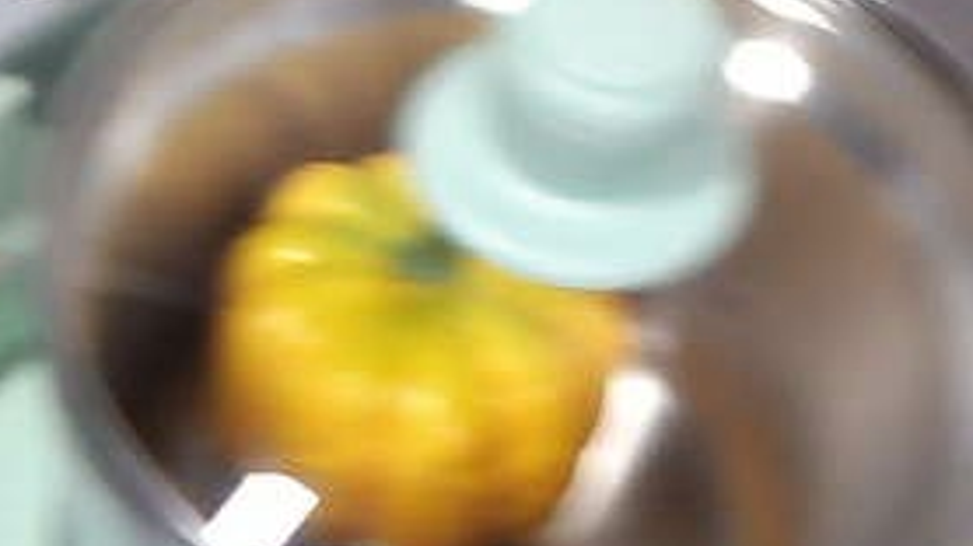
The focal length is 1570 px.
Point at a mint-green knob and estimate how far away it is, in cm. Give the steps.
Location: (572, 141)
Opposite edges: (414, 161), (727, 102)
Span in pixels = sqrt((727 - 414)^2 + (161 - 102)^2) = 319 px
True span ≈ 4.3 cm
Depth = focal length * true span / span in pixels = 1570 * 4.3 / 319 = 21.2 cm
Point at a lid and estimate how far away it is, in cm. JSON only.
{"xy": [649, 204], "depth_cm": 21.6}
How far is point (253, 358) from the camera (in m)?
0.28
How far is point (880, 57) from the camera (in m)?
0.26
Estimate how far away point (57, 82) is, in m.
0.31
